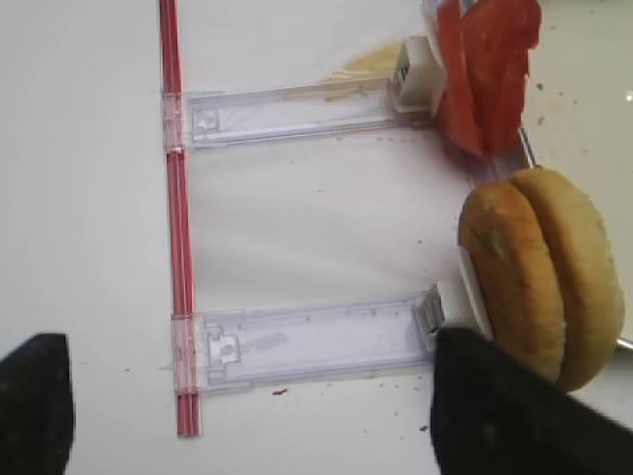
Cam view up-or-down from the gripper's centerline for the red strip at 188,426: Down
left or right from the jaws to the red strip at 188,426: Left
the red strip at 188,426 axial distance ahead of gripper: 0.15 meters
